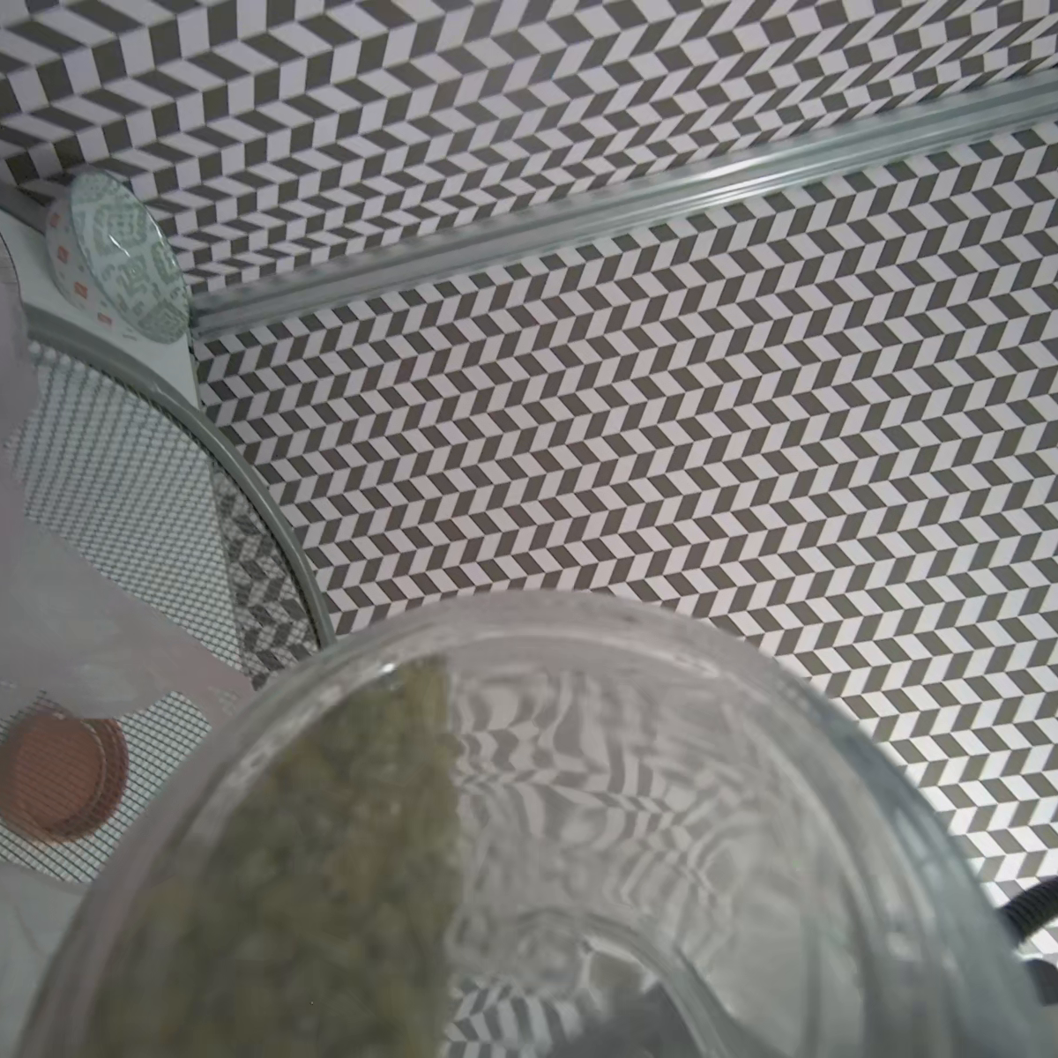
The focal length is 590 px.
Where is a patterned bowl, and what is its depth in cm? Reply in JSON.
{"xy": [117, 273], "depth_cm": 45.5}
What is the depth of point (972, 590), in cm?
58.5
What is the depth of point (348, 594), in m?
0.671
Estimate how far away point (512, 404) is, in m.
0.636
